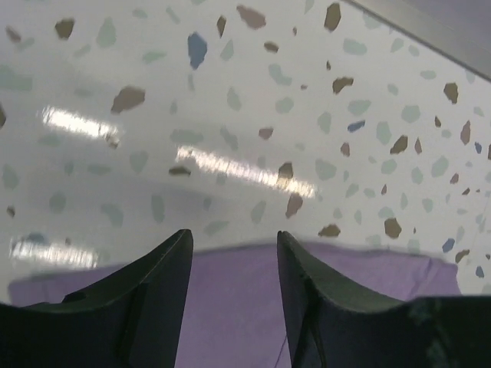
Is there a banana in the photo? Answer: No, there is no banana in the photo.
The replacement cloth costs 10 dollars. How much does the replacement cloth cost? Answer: 10 dollars
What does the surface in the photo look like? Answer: Pale with scattered coloured speckles, like terrazzo
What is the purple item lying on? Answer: The purple cloth is lying on the pale speckled surface.
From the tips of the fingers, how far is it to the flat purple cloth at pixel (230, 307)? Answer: approx. 97 mm
